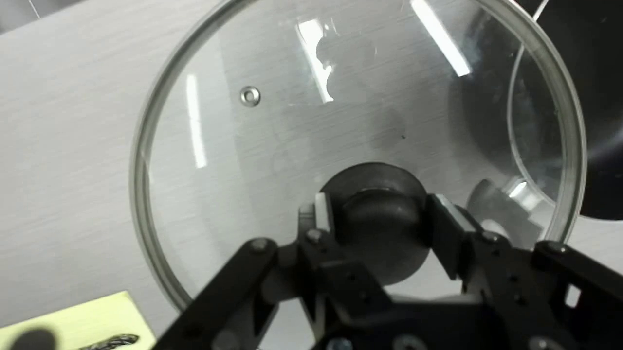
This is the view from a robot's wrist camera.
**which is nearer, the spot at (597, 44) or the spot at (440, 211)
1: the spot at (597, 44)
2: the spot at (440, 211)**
2

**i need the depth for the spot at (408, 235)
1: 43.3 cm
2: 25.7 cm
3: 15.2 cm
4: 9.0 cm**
3

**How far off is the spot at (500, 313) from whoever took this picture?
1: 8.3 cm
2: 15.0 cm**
1

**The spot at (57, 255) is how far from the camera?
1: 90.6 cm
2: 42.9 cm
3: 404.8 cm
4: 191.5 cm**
2

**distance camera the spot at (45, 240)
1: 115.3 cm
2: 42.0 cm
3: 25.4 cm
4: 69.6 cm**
2

